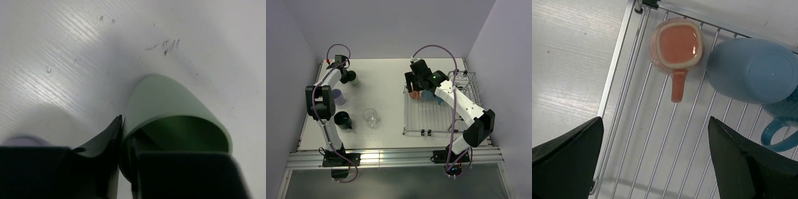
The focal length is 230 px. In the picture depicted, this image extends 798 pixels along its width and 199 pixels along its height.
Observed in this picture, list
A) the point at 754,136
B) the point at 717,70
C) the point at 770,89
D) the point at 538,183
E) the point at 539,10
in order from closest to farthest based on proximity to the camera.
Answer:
the point at 538,183 → the point at 770,89 → the point at 717,70 → the point at 539,10 → the point at 754,136

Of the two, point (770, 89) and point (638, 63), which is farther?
point (638, 63)

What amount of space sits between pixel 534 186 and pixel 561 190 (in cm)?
2.1

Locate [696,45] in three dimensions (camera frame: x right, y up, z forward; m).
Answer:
(0.029, 0.051, 0.211)

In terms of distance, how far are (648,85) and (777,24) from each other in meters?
0.22

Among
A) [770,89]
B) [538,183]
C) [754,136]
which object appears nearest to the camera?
[538,183]

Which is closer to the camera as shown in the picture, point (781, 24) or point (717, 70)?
point (717, 70)

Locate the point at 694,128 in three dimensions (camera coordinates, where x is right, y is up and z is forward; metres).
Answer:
(0.048, -0.046, 0.368)

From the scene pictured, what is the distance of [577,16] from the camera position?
33.3cm

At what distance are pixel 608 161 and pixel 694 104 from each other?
0.556ft

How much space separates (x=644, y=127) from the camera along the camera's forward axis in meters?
0.37

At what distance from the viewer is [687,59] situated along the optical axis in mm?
213

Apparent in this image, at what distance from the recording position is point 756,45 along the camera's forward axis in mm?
213

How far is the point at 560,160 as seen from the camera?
9.0 centimetres

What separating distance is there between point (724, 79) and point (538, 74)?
28.0 cm

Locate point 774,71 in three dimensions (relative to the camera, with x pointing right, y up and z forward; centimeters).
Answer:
(9.8, 2.5, 20.3)

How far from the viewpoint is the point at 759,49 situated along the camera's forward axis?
204 mm

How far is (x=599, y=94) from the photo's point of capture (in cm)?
35.5

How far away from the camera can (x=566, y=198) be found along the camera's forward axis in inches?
3.76

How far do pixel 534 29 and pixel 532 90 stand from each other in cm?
9.4

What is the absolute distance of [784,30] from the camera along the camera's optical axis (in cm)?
34.4

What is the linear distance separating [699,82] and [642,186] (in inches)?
7.85
